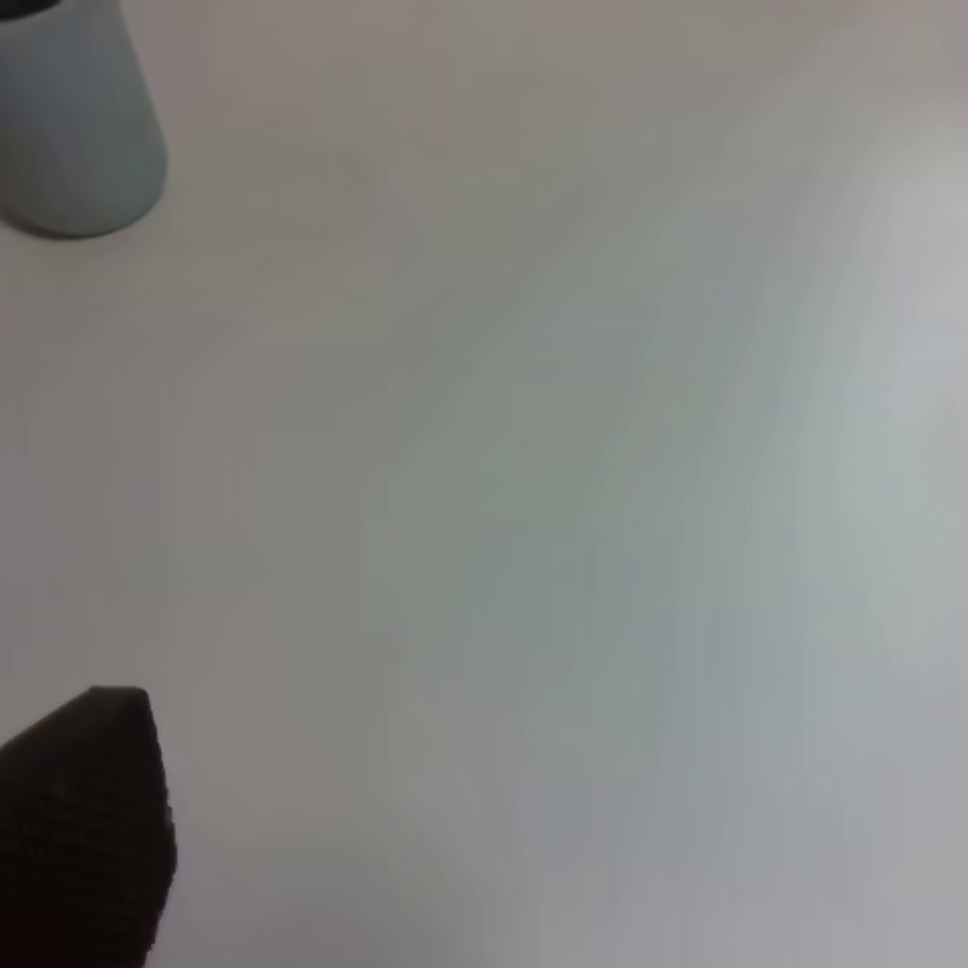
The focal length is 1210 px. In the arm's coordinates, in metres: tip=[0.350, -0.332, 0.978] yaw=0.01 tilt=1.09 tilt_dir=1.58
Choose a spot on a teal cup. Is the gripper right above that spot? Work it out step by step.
Teal cup: at (71, 113)
Spot straight below the gripper: below the picture
Error right in the picture ≈ -0.183 m
Error up in the picture ≈ 0.290 m
Picture right, in the arm's axes = (cos(yaw), sin(yaw)) = (cos(0.01), sin(0.01)) = (1.000, 0.010)
Picture up, in the arm's axes = (-sin(yaw), cos(yaw)) = (-0.010, 1.000)
Move = error right * picture right + error up * picture up = -0.183 * (1.000, 0.010) + 0.290 * (-0.010, 1.000) = (-0.186, 0.288) m
Goal = tip + move = (0.350, -0.332) + (-0.186, 0.288) = (0.164, -0.044) m
Distance to move = sqrt((-0.186)^2 + 0.288^2) = 0.343 m
Lined up (within 0.02 m)? 0.343 >= 0.02, so no
